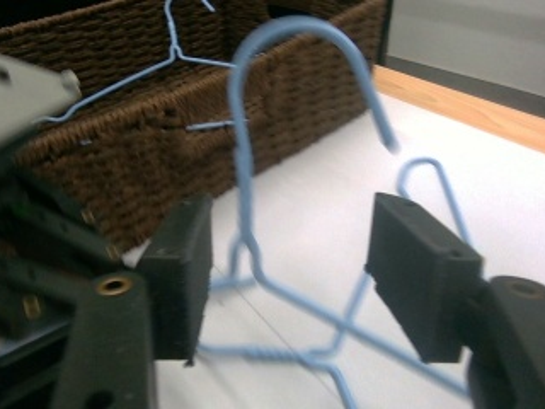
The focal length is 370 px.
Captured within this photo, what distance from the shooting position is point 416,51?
1.715m

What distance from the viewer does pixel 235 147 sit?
0.320 m

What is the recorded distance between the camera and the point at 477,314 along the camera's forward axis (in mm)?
72

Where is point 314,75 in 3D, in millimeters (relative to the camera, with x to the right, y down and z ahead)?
(37, -116, 336)

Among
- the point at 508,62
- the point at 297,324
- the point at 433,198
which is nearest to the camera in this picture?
the point at 297,324

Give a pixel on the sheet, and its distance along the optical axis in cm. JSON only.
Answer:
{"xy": [431, 193], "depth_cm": 32.2}

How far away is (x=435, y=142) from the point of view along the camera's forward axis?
37.3 centimetres

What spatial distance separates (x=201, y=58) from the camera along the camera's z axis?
0.535 metres

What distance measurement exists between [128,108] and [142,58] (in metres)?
0.292

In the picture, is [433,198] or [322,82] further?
[322,82]

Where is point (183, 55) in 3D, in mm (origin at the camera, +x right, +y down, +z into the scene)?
(-126, -209, 514)

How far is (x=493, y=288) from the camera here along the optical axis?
0.227ft

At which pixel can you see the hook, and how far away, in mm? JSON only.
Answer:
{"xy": [240, 118], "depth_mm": 281}

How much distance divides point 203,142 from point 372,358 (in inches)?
7.56

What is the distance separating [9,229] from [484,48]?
180.7cm

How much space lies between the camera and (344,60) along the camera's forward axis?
1.153 feet

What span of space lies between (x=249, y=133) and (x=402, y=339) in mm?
200

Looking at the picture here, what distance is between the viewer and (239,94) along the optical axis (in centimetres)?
28.5

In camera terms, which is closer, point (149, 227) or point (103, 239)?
point (103, 239)
